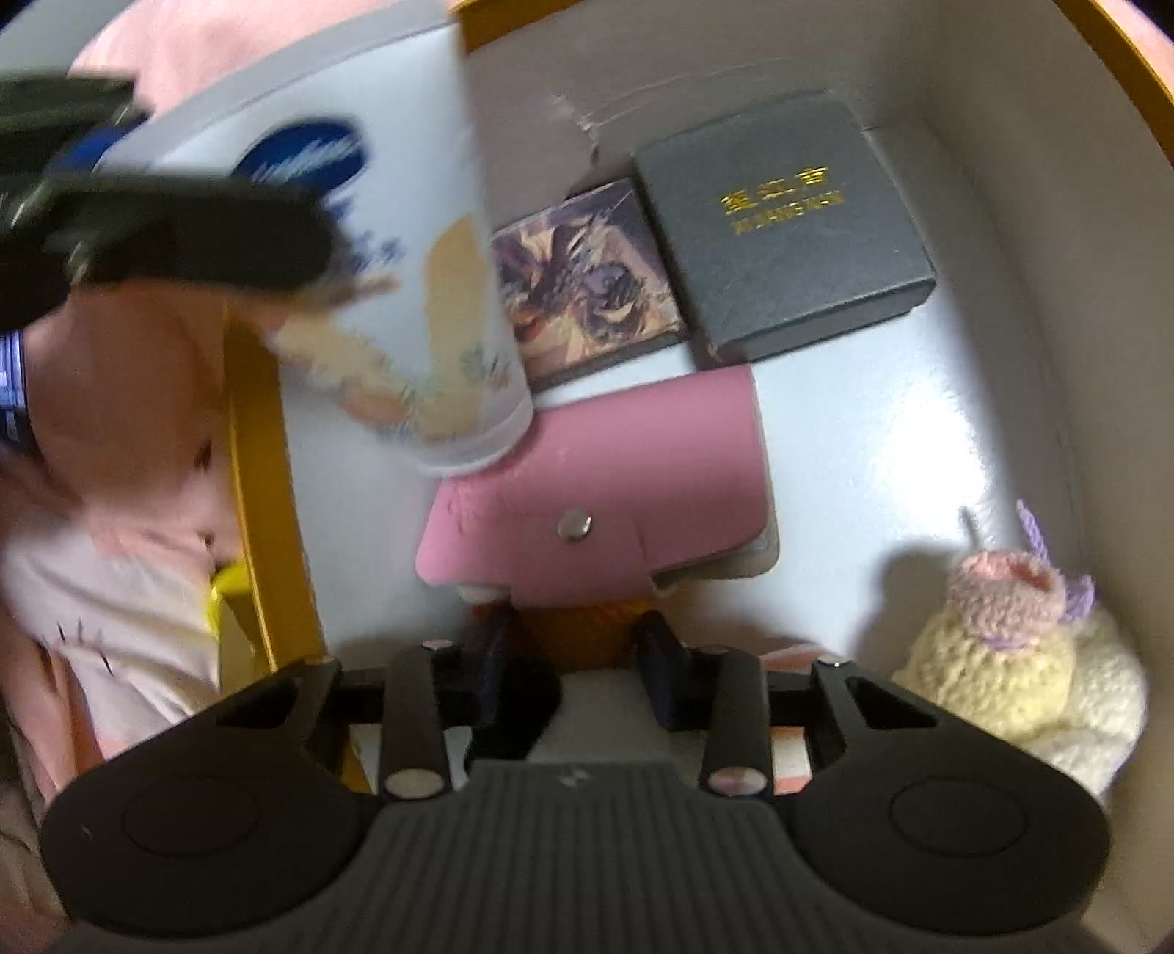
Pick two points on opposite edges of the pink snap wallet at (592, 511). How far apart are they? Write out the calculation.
Physical size ≈ 5.6 cm
Endpoints: (570, 403), (611, 601)
Size in the image = √((611 - 570)² + (601 - 403)²) = 202 px
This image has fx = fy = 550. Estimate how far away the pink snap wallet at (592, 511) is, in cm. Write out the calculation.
Distance = focal length · physical size / size in the image = 550 · 5.6 / 202 = 15.2 cm
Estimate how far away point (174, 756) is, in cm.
5.0
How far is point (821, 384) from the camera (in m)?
0.153
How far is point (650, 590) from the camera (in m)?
0.138
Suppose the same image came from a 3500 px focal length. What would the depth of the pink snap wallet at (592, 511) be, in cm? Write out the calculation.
Distance = focal length · physical size / size in the image = 3500 · 5.6 / 202 = 97.0 cm
